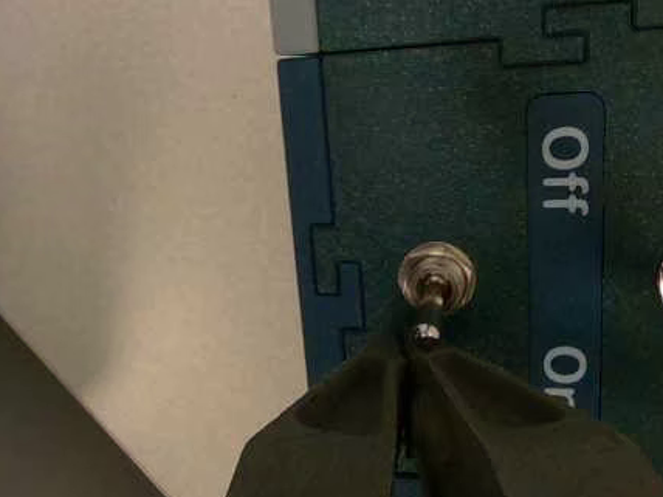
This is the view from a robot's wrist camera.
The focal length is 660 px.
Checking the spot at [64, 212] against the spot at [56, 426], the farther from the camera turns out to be the spot at [56, 426].
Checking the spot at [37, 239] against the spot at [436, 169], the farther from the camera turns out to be the spot at [37, 239].
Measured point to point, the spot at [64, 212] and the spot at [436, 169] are 7.2 inches apart.
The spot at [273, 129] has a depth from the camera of 9.4 inches.
